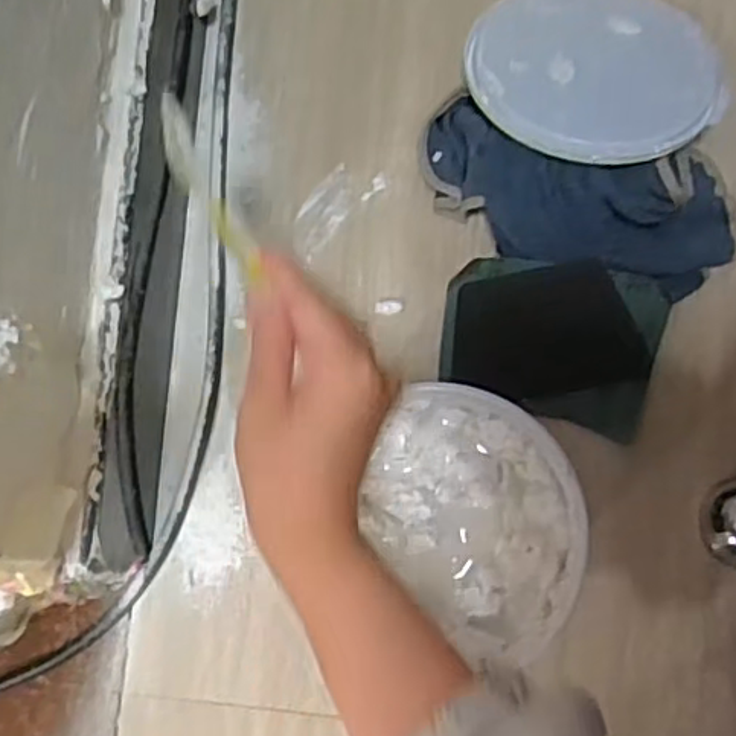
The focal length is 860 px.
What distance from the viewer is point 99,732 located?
557 mm

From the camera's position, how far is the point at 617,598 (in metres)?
0.535

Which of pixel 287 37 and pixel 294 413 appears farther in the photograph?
pixel 287 37

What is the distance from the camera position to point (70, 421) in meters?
0.460

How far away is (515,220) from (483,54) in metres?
0.104

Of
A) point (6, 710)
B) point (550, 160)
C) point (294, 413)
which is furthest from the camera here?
point (6, 710)

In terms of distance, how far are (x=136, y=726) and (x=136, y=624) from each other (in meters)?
0.065

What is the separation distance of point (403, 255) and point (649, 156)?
0.545 feet

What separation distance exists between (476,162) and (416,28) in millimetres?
116

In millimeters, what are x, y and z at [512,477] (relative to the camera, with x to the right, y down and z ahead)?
(82, 62, 485)

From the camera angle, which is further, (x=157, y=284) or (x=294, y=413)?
(x=157, y=284)

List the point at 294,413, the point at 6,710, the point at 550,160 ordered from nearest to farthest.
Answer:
the point at 294,413 < the point at 550,160 < the point at 6,710

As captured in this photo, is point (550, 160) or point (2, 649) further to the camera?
point (2, 649)

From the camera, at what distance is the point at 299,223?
585 millimetres

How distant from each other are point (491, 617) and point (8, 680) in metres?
0.328

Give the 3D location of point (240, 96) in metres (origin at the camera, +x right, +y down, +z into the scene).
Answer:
(-0.088, -0.186, 0.596)

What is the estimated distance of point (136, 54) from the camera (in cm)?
49.6

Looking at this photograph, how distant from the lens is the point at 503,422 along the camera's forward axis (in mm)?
485

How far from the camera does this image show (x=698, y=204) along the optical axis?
1.796 ft

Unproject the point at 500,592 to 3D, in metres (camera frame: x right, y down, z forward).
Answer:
(0.074, 0.125, 0.477)

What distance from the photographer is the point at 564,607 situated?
438mm

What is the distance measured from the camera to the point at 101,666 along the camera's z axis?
1.842 ft

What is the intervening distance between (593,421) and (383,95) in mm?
260
